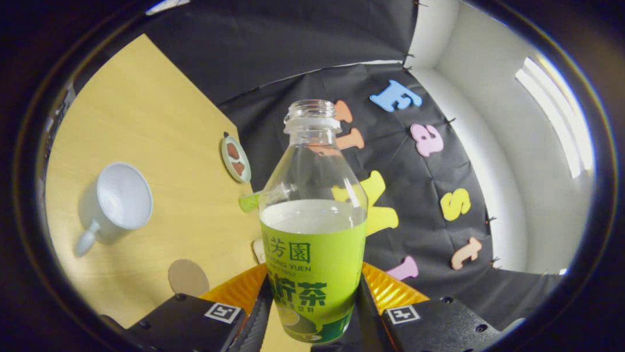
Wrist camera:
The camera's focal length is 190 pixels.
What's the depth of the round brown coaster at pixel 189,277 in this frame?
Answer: 23.9 cm
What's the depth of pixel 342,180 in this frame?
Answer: 9.5 cm
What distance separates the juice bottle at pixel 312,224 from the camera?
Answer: 8.5 cm
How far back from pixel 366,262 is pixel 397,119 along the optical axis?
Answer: 19.5 cm
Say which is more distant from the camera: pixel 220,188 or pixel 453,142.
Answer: Pixel 453,142
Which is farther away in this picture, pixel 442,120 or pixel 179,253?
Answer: Pixel 442,120
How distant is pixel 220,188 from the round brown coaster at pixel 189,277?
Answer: 37.7 cm
